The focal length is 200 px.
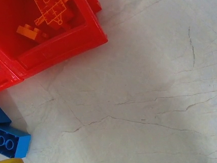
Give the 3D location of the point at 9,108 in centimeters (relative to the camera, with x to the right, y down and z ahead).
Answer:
(-14.5, 4.0, 29.9)

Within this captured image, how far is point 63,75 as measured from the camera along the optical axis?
0.272 m

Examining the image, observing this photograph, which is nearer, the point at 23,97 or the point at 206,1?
the point at 206,1

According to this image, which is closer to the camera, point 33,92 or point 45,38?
point 45,38

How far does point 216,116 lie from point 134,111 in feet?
0.285

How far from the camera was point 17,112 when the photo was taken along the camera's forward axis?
0.292 metres

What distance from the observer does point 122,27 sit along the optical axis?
0.249 m

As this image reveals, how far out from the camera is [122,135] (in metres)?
0.232

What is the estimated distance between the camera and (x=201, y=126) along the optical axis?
0.202 metres

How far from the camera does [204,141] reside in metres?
0.199

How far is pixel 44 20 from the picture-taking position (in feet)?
0.840

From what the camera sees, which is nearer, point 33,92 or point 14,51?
point 14,51

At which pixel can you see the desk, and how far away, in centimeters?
(164,97), 22.0 centimeters

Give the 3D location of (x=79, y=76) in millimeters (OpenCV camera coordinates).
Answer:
(-38, -7, 263)

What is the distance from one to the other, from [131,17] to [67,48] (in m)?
0.086

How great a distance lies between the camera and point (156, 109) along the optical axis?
0.221 metres

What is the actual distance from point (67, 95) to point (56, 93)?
0.018 metres

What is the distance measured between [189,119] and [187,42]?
85 mm
